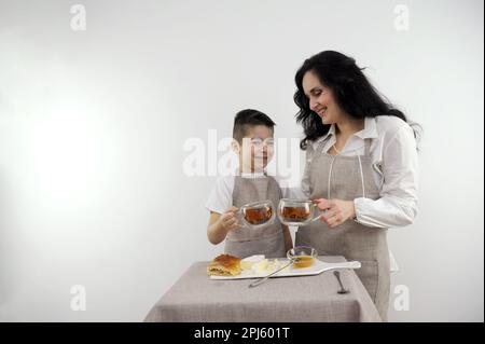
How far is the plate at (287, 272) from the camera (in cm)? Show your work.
Opposite edges: (209, 276), (360, 266)
True span ≈ 38.0 cm
Span in the image = √((360 − 209)² + (276 − 266)²) = 151 px
Focal length ≈ 370 px
Depth = focal length × true span ÷ span in the image = 370 × 38.0 ÷ 151 = 93.1 cm
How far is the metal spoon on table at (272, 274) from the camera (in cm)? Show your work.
Opposite edges: (250, 287), (296, 259)
True span ≈ 13.1 cm
Span in the image = √((296 − 250)² + (287 − 259)²) = 54 px
Depth = focal length × true span ÷ span in the image = 370 × 13.1 ÷ 54 = 89.8 cm
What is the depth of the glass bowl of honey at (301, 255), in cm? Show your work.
Opposite edges: (287, 256), (316, 256)
True span ≈ 7.9 cm
Span in the image = 316 − 287 = 29 px
Depth = focal length × true span ÷ span in the image = 370 × 7.9 ÷ 29 = 100.8 cm
